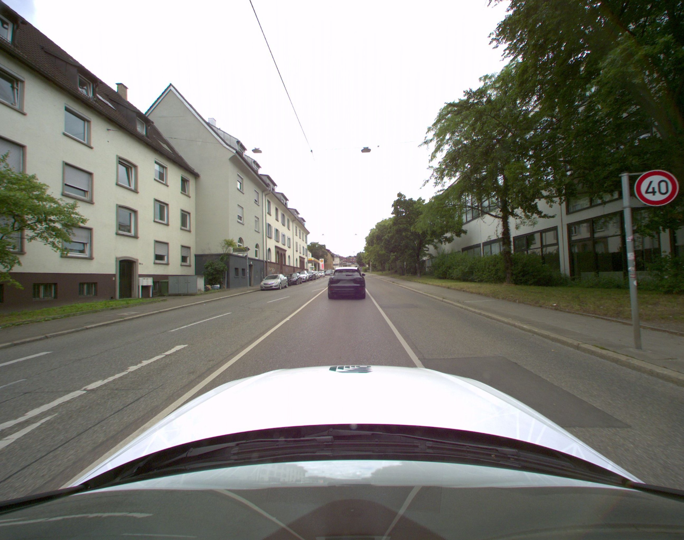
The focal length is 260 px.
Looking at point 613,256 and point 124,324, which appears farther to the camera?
point 613,256

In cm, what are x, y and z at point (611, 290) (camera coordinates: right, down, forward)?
(1035, 83, 999)

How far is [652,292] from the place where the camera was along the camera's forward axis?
8432 mm

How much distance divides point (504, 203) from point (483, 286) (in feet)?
14.8

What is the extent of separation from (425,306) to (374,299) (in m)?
3.14

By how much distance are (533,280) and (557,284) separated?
4.88 feet

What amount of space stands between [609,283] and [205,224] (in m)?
27.0

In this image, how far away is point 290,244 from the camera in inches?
1766

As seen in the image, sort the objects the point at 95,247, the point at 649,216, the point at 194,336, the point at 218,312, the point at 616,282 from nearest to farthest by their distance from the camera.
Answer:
the point at 194,336 → the point at 649,216 → the point at 218,312 → the point at 616,282 → the point at 95,247

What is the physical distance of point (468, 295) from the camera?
12.5 m

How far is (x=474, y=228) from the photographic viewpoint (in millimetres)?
25529

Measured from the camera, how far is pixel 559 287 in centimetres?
1234

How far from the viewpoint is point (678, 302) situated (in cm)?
656

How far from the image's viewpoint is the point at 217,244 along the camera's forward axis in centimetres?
2233

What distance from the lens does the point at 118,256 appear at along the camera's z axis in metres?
15.0

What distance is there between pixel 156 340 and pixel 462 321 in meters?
8.00

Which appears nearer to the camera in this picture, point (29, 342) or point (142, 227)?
point (29, 342)

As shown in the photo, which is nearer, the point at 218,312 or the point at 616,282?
the point at 218,312

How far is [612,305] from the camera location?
708 centimetres

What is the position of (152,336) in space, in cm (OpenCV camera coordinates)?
(-501, 172, 662)

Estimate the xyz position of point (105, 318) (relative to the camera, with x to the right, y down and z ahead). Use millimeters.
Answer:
(-8788, 1801, 9318)

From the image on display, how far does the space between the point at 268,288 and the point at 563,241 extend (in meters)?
20.9

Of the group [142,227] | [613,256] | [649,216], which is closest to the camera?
[649,216]
